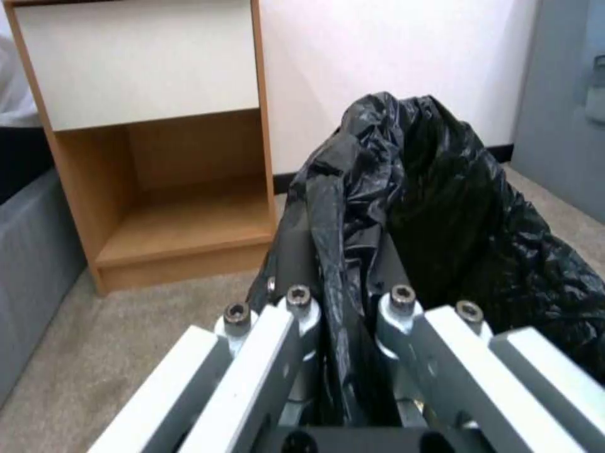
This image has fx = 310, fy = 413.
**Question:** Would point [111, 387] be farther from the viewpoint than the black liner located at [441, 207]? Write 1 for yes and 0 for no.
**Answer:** 1

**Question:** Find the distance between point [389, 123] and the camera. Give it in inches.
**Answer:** 6.5 inches

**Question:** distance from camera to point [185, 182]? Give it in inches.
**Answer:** 35.8 inches

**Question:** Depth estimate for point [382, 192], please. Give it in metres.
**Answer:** 0.137 metres

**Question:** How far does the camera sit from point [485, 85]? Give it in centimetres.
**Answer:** 96.5 centimetres

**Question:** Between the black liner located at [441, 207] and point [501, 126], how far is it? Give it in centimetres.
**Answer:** 101.2 centimetres

